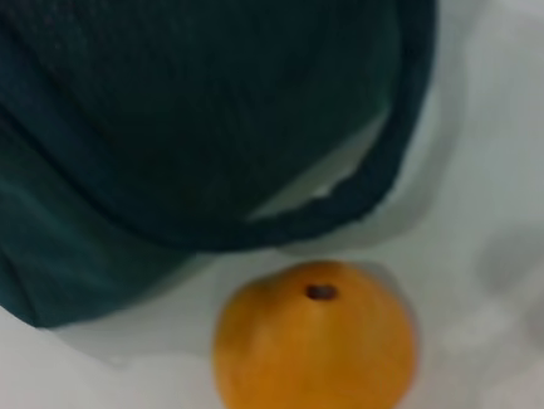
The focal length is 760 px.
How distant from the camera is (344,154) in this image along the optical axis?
1.026ft

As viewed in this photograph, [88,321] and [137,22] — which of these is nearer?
[137,22]

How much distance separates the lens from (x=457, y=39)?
1.141ft

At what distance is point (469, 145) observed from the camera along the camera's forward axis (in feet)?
1.073

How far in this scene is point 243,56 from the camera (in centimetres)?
22.6

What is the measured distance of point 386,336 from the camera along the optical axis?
9.68 inches

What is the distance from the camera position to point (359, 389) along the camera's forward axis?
0.239 meters

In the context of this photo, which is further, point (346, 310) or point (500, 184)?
point (500, 184)

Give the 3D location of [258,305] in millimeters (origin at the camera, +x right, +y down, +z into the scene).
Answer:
(-4, 32, 241)

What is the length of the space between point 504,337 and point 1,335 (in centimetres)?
20.2

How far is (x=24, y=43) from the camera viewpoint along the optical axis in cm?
19.6

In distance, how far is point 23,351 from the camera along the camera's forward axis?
1.030 feet

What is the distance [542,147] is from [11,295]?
8.79 inches

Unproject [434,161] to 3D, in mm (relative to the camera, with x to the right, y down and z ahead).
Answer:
(70, -18, 325)

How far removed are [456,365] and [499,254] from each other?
49mm

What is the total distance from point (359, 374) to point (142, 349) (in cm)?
10.8

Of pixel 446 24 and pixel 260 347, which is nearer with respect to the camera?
pixel 260 347

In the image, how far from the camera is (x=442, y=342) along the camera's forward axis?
0.294 meters

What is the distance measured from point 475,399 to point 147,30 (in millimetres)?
180

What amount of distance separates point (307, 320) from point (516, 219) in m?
0.126

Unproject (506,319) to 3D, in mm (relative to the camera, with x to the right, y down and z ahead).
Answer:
(91, 44, 294)
